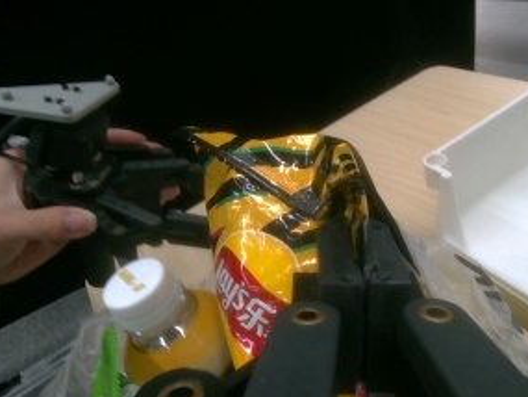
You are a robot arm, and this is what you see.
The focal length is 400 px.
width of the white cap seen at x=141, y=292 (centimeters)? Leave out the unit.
3.1
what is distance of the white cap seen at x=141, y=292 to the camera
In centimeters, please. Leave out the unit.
16.7
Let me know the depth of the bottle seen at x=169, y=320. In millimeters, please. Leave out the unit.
177
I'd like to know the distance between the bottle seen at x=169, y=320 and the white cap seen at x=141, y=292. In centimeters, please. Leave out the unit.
1.9
